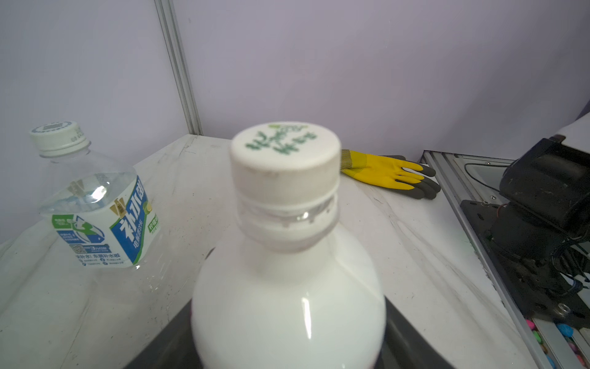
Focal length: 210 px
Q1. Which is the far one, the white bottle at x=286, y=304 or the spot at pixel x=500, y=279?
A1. The spot at pixel x=500, y=279

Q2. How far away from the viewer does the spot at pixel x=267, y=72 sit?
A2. About 57.6 cm

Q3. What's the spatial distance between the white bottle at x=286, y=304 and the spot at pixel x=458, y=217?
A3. About 44.8 cm

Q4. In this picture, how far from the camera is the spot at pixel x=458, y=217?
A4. About 38.1 cm

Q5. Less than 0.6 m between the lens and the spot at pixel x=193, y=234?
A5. Yes

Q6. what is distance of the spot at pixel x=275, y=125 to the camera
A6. About 6.3 cm

